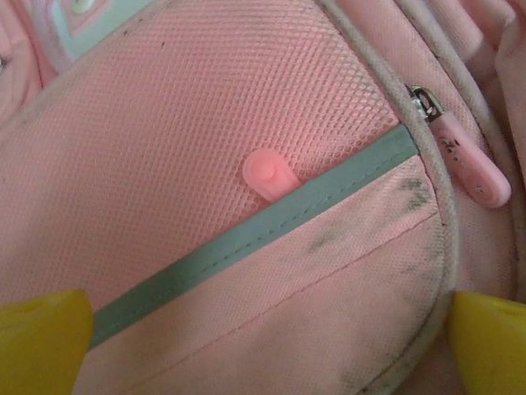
To get the grey reflective strip seen at (x=246, y=241) straight ahead of the gripper, up or down in its camera view?
Answer: up
With 3cm more along my pointing direction, would I still be short of the grey reflective strip seen at (x=246, y=241)? Return a boolean.
Answer: false
